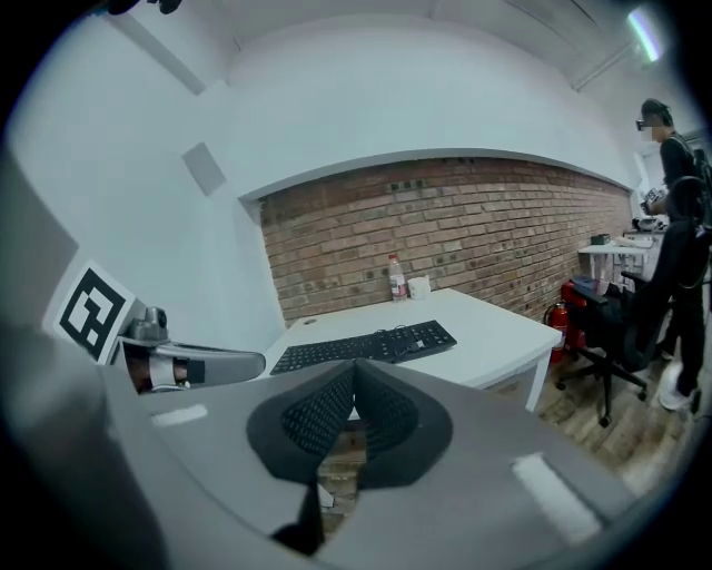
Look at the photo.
### What's the camera's distance to the surface at x=294, y=310?
Options: 1.490 m | 0.866 m
0.866 m

### Is the surface at x=238, y=210 out past 1.5 m from the camera?
Options: No | Yes
No

### Which is nearer to us in this shot, the surface at x=349, y=231 or the surface at x=460, y=351?
Options: the surface at x=349, y=231 | the surface at x=460, y=351
the surface at x=460, y=351

### For this image, is the camera closer to the surface at x=406, y=298 or not, when compared with the surface at x=407, y=412?
Options: Yes | No
No

### depth of the surface at x=289, y=157
Options: 0.191 m | 0.106 m | 0.616 m | 0.343 m
0.616 m

### From the surface at x=289, y=157, how far is the surface at x=406, y=298?
Options: 0.830 m | 0.387 m
0.830 m

### Could you tell me how far apart the surface at x=460, y=351 and the surface at x=294, y=310 really are?
Options: 0.357 m | 0.780 m
0.780 m

